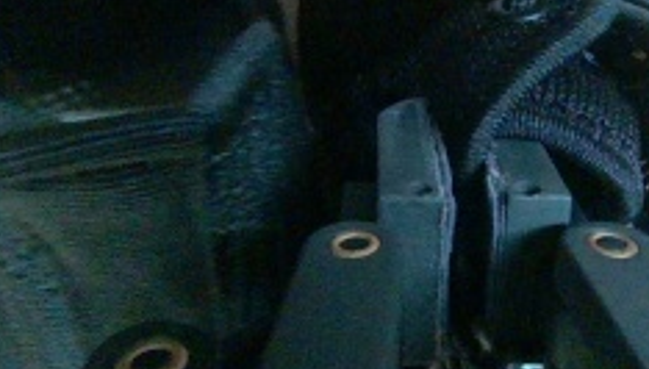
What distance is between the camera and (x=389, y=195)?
3.04 inches

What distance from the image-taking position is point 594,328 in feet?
0.202

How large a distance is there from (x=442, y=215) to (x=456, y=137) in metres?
0.017

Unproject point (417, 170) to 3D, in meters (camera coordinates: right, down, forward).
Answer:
(0.013, -0.002, 0.081)

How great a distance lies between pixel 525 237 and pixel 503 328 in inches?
0.54

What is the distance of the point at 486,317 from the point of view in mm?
82

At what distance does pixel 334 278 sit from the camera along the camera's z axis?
6.8 centimetres

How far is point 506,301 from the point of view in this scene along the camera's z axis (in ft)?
0.264

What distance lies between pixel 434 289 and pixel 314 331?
24 mm

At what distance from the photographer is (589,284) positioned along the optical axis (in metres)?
0.064

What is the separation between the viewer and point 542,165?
3.28 inches

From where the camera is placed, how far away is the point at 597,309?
0.061 m

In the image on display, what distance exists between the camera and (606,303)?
6.0cm

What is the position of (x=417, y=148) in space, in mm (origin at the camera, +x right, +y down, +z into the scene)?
(14, -5, 86)

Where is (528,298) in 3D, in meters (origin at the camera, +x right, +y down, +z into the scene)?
(0.028, 0.015, 0.080)
